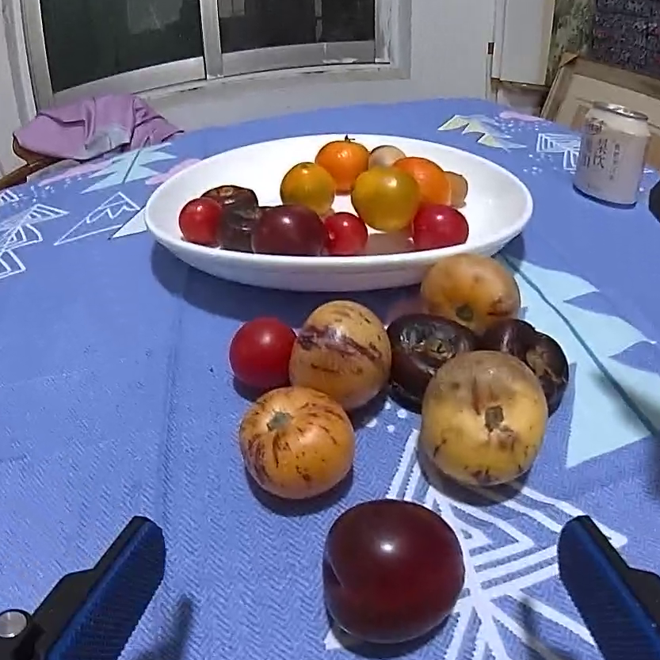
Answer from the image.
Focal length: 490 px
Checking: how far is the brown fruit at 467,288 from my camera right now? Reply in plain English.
Relative to the camera, the brown fruit at 467,288 sits at a depth of 20.5 centimeters.
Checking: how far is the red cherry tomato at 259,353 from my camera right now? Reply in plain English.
Relative to the camera, the red cherry tomato at 259,353 sits at a depth of 19.1 centimeters.
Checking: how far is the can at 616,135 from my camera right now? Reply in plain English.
Relative to the camera, the can at 616,135 sits at a depth of 33.6 centimeters.
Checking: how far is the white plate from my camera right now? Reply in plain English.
Relative to the camera, the white plate sits at a depth of 31.4 centimeters.
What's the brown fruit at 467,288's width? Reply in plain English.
To grasp the brown fruit at 467,288, the gripper must open about 4.4 centimeters.
